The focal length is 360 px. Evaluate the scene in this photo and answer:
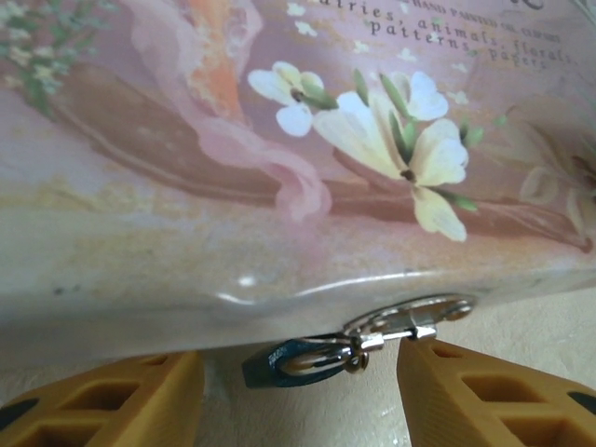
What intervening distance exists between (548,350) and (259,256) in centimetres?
17.1

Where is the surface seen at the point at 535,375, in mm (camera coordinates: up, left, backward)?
(-30, -46, -69)

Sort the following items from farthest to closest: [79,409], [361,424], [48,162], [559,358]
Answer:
[559,358]
[361,424]
[79,409]
[48,162]

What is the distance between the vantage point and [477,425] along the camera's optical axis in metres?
0.055

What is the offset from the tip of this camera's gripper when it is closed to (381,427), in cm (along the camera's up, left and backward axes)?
(-3.5, -2.9, -2.7)

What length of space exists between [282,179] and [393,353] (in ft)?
0.345

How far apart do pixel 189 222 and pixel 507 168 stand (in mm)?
57

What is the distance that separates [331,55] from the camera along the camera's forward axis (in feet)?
0.200

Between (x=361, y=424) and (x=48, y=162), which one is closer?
(x=48, y=162)

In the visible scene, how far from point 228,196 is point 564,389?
0.220 feet

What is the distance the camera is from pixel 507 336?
155 millimetres

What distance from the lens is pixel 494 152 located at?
0.219ft

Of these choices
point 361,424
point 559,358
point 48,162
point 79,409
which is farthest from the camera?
point 559,358

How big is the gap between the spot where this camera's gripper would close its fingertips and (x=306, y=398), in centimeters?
3.3

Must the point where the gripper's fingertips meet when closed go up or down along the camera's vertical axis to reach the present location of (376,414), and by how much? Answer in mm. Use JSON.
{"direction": "down", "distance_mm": 32}

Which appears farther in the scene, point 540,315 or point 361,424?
point 540,315

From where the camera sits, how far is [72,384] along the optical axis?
0.228ft

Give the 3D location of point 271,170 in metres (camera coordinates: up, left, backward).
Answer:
(0.007, 0.003, -0.052)

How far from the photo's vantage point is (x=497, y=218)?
0.062m

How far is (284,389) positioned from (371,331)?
0.056 meters

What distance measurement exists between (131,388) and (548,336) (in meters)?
0.176

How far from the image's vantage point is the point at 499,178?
2.56 inches

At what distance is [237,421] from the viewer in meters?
0.107

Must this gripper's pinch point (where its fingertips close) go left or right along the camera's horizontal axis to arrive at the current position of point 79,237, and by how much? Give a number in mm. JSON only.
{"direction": "left", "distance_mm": 26}

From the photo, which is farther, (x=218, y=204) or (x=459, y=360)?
(x=459, y=360)

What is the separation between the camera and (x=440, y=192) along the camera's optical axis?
0.060 m

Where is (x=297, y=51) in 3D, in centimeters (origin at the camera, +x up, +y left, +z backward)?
(2.8, -0.1, -5.9)
